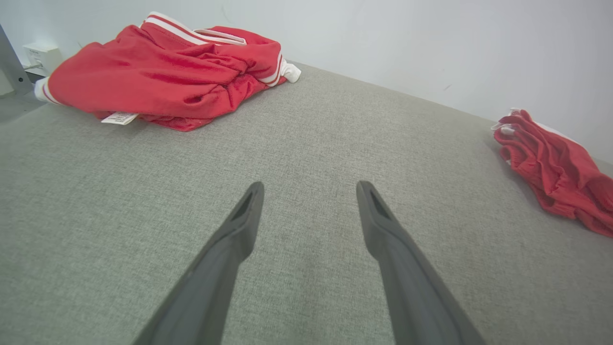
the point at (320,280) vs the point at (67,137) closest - The point at (320,280).
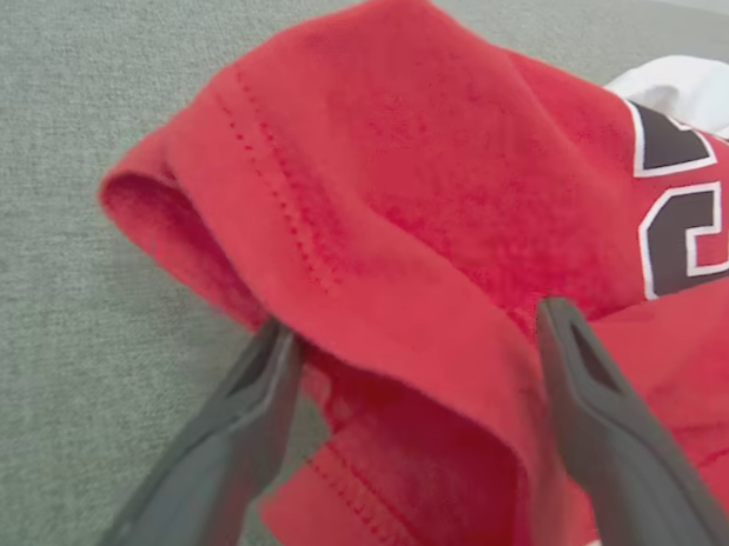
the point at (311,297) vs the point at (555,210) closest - The point at (311,297).
